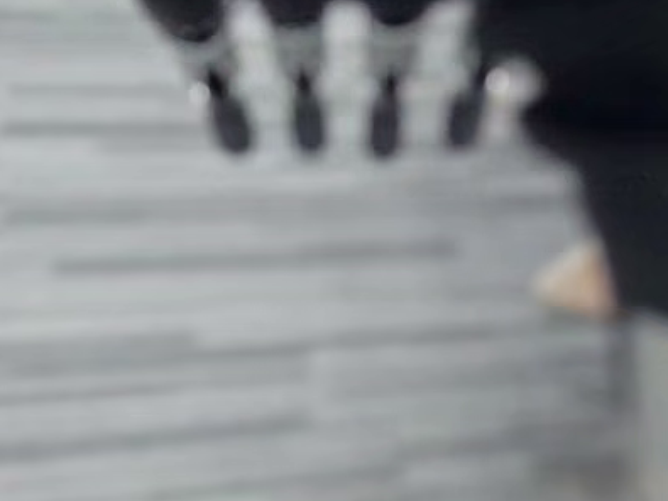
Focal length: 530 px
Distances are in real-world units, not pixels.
**Say how far the spot at pixel (396, 171) is from the spot at pixel (528, 302). Don't use digits.**
Eight inches.

**Please compute the straight-line distance between the spot at pixel (389, 297) and the spot at pixel (327, 307). Don't use digits.**
Three inches.

**i need the depth for the spot at pixel (396, 171)
Don't use digits.**
Twenty-five inches.

**what depth is the spot at pixel (327, 307) at
Don't use digits.**
Twenty-one inches.

**What distance is there between the spot at pixel (496, 251) and the spot at pixel (496, 202)? Don't use digits.**
Three inches.

